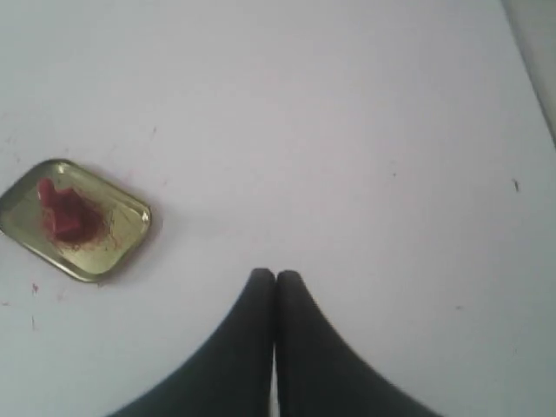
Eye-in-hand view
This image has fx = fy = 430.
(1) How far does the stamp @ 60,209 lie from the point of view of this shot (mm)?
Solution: 378
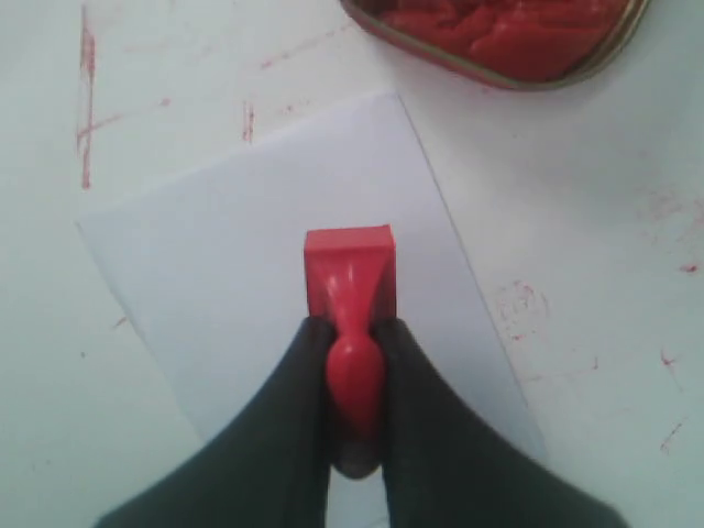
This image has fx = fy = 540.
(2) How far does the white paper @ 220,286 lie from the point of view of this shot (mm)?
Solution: 173
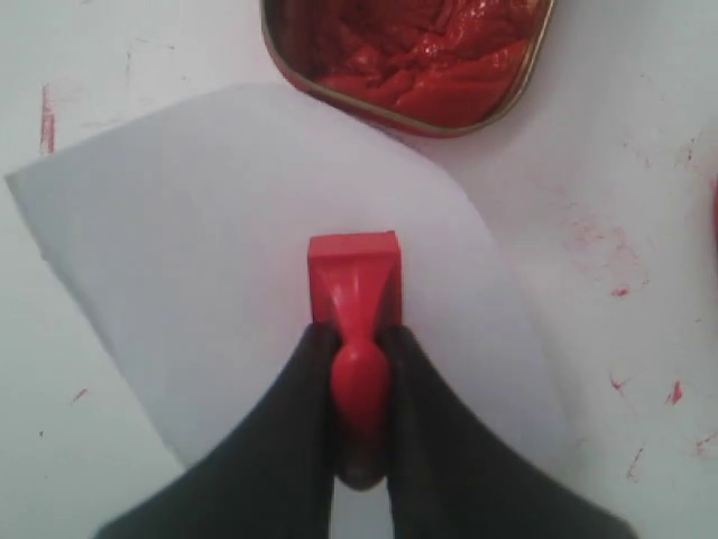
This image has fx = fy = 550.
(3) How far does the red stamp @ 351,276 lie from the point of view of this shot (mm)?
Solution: 112
